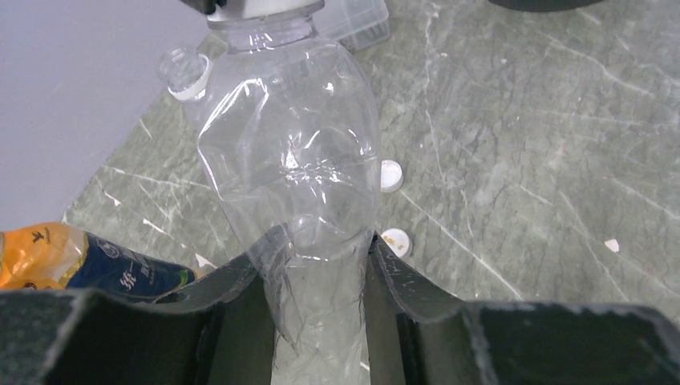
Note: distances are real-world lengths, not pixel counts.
From the spot at (517, 154) to the spot at (479, 273) it is one hundred twenty millimetres.
From the spot at (162, 316) to the spot at (475, 15) it is four hundred eighty-two millimetres.
From the spot at (119, 366) to the spot at (648, 172) it is three hundred sixty-eight millimetres.
